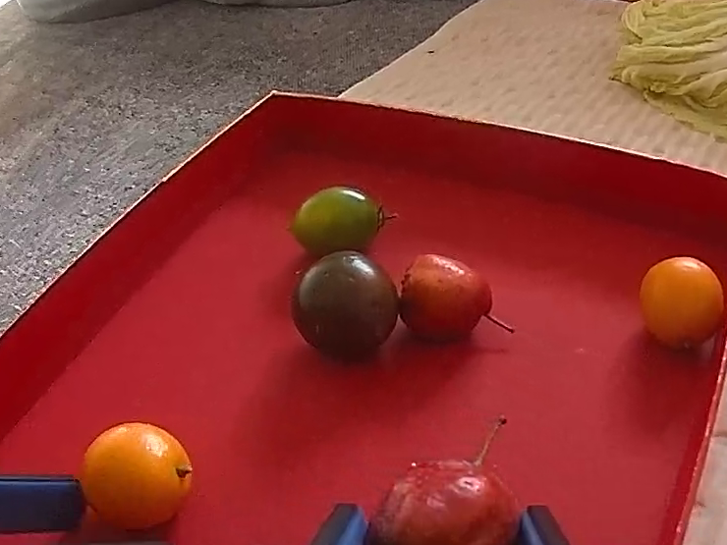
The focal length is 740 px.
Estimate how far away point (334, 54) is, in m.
0.47
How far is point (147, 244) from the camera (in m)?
0.30
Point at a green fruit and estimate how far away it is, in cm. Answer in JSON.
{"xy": [336, 220], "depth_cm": 29.3}
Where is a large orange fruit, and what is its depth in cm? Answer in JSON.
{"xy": [137, 475], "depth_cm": 20.6}
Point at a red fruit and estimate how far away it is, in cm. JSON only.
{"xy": [444, 297], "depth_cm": 25.6}
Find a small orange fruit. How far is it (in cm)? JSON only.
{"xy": [682, 299], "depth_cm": 24.7}
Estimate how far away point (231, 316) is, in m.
0.29
